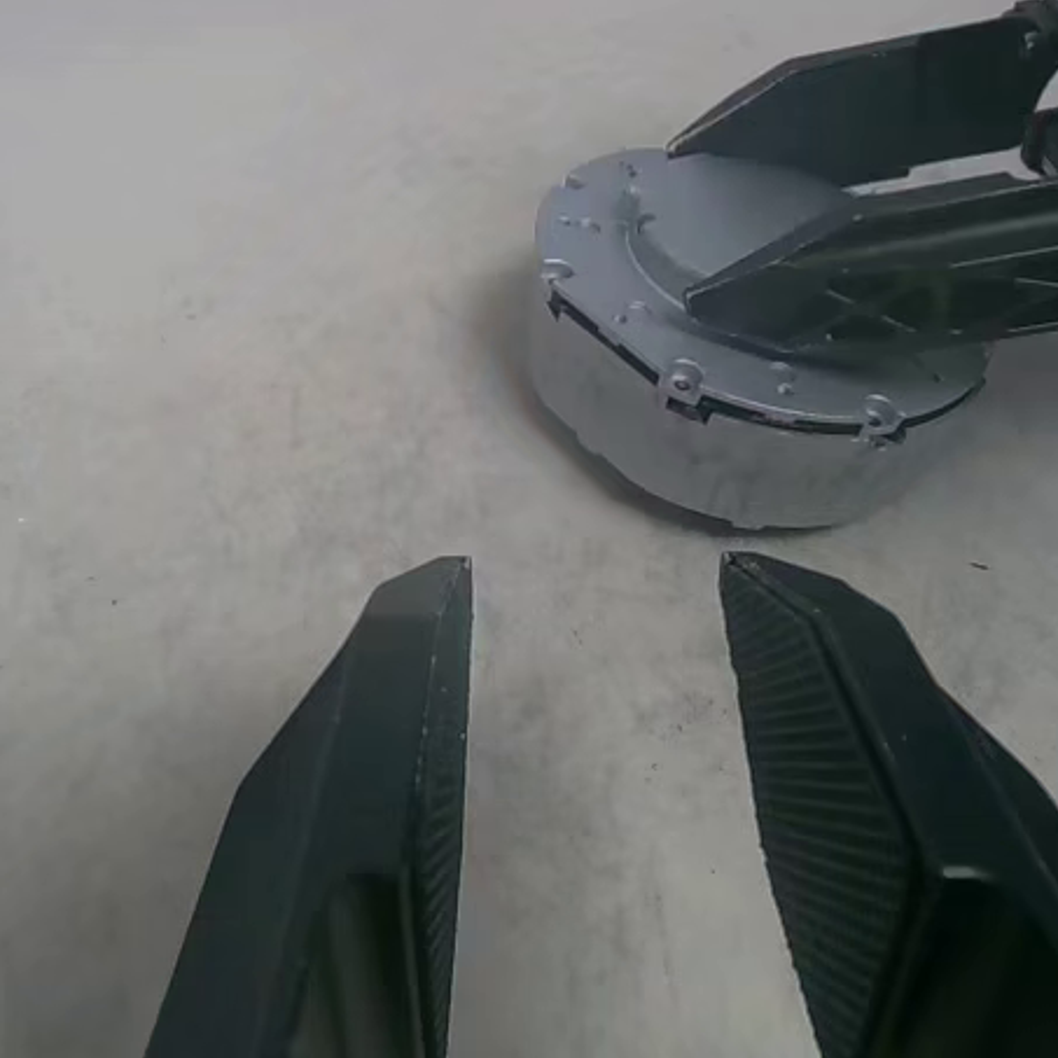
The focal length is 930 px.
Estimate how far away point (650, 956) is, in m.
0.117
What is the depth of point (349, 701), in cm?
7.3
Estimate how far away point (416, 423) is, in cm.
17.5
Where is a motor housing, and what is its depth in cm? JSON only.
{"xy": [741, 407], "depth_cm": 14.2}
